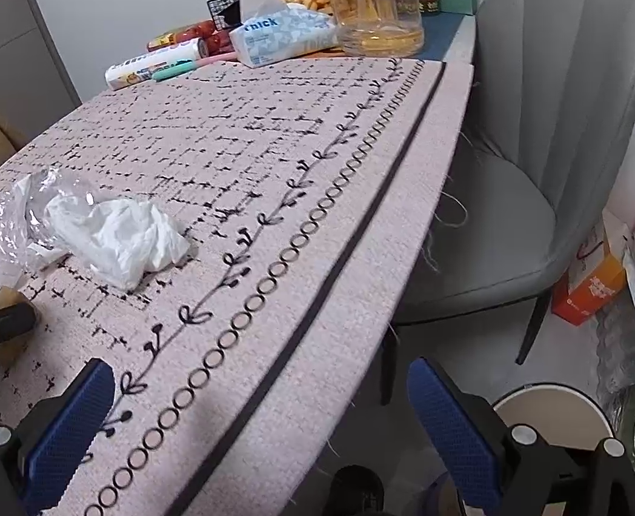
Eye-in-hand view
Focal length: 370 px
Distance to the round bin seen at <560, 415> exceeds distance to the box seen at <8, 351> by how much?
257 mm
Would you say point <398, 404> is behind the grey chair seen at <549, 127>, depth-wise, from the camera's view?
yep
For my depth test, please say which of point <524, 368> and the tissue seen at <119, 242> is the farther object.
point <524, 368>
